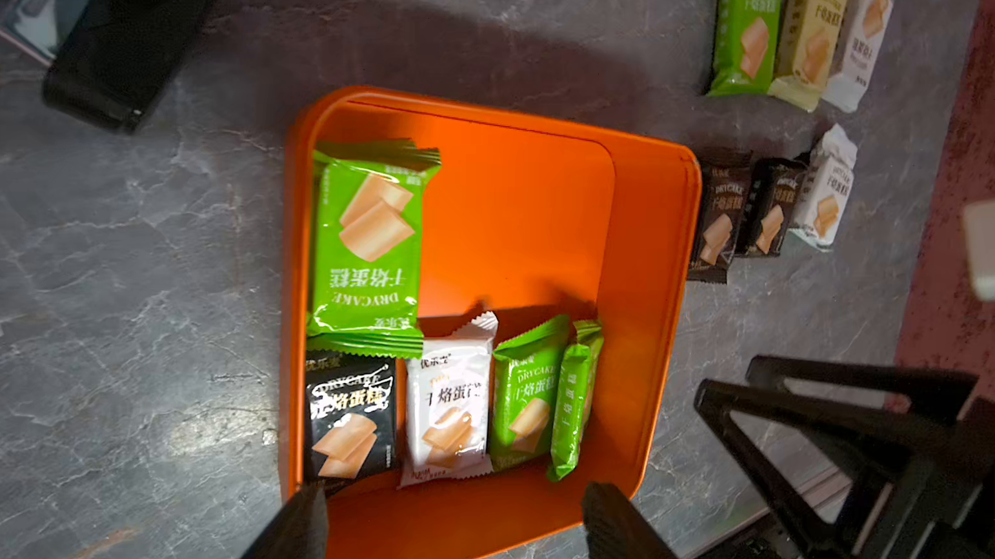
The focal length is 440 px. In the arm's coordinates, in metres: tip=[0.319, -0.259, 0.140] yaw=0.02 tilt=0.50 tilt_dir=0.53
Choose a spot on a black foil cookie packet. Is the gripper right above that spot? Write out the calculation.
Black foil cookie packet: at (351, 383)
Spot straight below the gripper: (355, 340)
Offset right in the picture ≈ 0.000 m
Offset up in the picture ≈ -0.025 m
Picture right, in the arm's axes = (cos(yaw), sin(yaw)) = (cos(0.02), sin(0.02)) = (1.000, 0.020)
Picture up, in the arm's axes = (-sin(yaw), cos(yaw)) = (-0.020, 1.000)
Move = offset right × picture right + offset up × picture up = 0.000 × (1.000, 0.020) + (-0.025) × (-0.020, 1.000) = (0.001, -0.025) m
Goal = tip + move = (0.319, -0.259) + (0.001, -0.025) = (0.320, -0.284) m
Length of the move = √(0.001² + (-0.025)²) = 0.025 m
Lined up (within 0.02 m)? 0.025 ≥ 0.02, so no
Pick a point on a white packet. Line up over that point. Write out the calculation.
White packet: at (450, 375)
Spot straight below the gripper: (355, 340)
Offset right in the picture ≈ 0.050 m
Offset up in the picture ≈ -0.033 m
Picture right, in the arm's axes = (cos(yaw), sin(yaw)) = (cos(0.02), sin(0.02)) = (1.000, 0.020)
Picture up, in the arm's axes = (-sin(yaw), cos(yaw)) = (-0.020, 1.000)
Move = offset right × picture right + offset up × picture up = 0.050 × (1.000, 0.020) + (-0.033) × (-0.020, 1.000) = (0.051, -0.032) m
Goal = tip + move = (0.319, -0.259) + (0.051, -0.032) = (0.370, -0.291) m
Length of the move = √(0.051² + (-0.032)²) = 0.060 m
Lined up already (within 0.02 m)? 0.060 ≥ 0.02, so no
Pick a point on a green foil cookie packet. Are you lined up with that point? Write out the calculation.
Green foil cookie packet: at (372, 179)
Spot straight below the gripper: (355, 340)
Offset right in the picture ≈ 0.010 m
Offset up in the picture ≈ 0.061 m
Picture right, in the arm's axes = (cos(yaw), sin(yaw)) = (cos(0.02), sin(0.02)) = (1.000, 0.020)
Picture up, in the arm's axes = (-sin(yaw), cos(yaw)) = (-0.020, 1.000)
Move = offset right × picture right + offset up × picture up = 0.010 × (1.000, 0.020) + 0.061 × (-0.020, 1.000) = (0.009, 0.061) m
Goal = tip + move = (0.319, -0.259) + (0.009, 0.061) = (0.328, -0.198) m
Length of the move = √(0.009² + 0.061²) = 0.062 m
Lined up (within 0.02 m)? 0.062 ≥ 0.02, so no
